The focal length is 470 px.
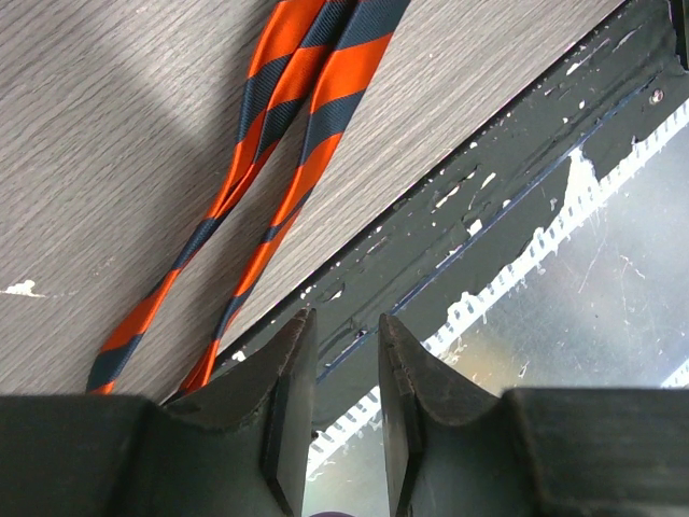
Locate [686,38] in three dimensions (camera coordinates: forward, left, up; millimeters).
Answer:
(327, -245, 158)

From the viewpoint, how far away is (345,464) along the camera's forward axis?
0.360 m

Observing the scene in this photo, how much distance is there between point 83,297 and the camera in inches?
8.98

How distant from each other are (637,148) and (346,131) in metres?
0.256

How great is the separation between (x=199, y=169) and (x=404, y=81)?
0.395ft

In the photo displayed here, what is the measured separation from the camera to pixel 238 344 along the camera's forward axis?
0.278 m

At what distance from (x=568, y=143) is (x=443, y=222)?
0.114 meters

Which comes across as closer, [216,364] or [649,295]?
[216,364]

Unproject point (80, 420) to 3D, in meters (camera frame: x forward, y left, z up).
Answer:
(0.033, 0.019, -0.012)

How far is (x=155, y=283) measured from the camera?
0.241 meters

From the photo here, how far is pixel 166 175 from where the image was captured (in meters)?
0.222

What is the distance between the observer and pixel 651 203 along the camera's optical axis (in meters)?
0.401

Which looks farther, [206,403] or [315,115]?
[315,115]

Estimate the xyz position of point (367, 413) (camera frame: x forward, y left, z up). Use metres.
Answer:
(0.348, -0.017, -0.116)

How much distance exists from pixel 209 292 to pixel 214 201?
5.4cm

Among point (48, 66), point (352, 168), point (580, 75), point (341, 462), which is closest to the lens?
point (48, 66)

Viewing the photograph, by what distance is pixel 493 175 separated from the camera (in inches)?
12.29

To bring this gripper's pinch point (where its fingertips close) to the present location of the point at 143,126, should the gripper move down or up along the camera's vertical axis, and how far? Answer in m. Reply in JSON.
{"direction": "up", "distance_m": 0.078}

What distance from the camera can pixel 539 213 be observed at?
13.45 inches

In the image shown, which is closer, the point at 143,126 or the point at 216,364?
the point at 143,126

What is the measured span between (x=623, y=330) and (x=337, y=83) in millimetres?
406

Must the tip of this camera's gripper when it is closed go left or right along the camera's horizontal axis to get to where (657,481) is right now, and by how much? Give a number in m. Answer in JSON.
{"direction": "right", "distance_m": 0.020}

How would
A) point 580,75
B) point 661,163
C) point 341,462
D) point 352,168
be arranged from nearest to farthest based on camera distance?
point 352,168 → point 580,75 → point 341,462 → point 661,163

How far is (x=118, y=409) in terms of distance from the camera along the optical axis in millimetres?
34

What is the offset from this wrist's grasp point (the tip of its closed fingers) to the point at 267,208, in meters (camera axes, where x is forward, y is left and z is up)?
(0.102, 0.042, 0.046)

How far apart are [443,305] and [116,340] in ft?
0.696

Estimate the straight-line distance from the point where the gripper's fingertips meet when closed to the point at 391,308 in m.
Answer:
0.173
